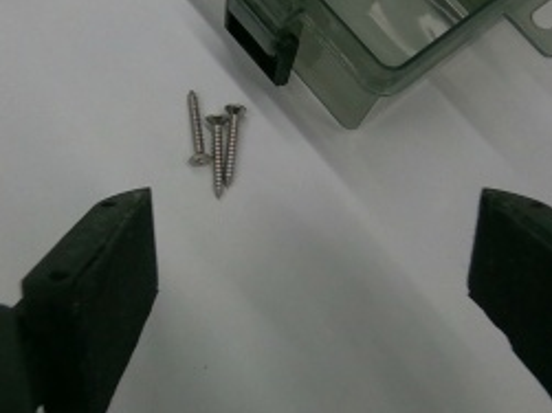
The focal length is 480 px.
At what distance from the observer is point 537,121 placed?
15.6 centimetres

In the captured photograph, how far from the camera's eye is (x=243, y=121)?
14.6 centimetres

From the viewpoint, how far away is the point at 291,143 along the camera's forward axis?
146mm

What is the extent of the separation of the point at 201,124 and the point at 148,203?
0.188 ft

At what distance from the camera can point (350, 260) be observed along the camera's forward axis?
140 millimetres

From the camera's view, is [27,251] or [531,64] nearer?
[27,251]

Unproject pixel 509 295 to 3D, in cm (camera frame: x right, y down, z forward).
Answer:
(4.1, 1.6, 8.5)

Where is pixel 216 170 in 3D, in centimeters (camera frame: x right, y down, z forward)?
(-1.8, -1.1, 14.1)

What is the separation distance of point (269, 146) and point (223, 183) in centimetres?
1.8

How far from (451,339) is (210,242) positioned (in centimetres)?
7.4

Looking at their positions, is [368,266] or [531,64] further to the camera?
[531,64]

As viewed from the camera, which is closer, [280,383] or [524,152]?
[280,383]

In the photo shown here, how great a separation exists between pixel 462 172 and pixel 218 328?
88 mm

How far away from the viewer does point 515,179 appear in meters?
0.150

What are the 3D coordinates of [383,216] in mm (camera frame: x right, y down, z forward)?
(32, 3, 144)

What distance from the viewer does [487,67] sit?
159mm

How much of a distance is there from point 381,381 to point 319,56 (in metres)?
0.090

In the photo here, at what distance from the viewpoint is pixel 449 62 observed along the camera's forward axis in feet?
0.518

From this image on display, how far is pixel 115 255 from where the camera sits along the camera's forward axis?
75 millimetres

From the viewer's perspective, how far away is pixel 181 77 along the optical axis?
0.148 meters

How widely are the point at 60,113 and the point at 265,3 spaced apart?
0.070 m
